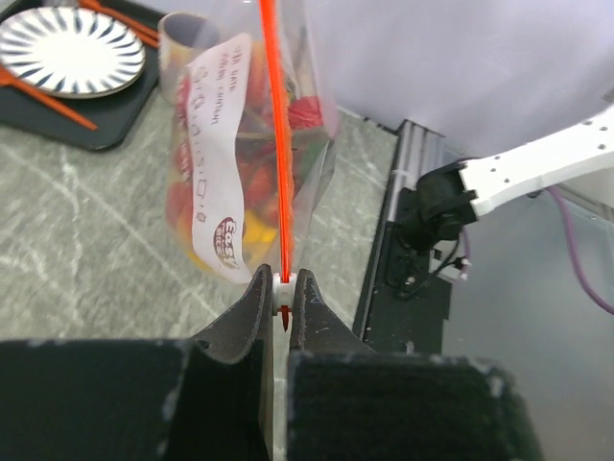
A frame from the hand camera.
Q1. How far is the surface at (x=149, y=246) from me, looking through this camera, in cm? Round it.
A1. 48 centimetres

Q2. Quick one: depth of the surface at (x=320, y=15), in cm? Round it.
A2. 66 centimetres

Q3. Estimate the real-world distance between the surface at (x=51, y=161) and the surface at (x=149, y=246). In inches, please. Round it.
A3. 7 inches

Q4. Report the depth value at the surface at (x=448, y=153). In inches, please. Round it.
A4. 30 inches

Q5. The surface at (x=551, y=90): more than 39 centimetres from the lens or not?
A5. yep

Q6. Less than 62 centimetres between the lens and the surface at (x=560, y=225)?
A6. nope

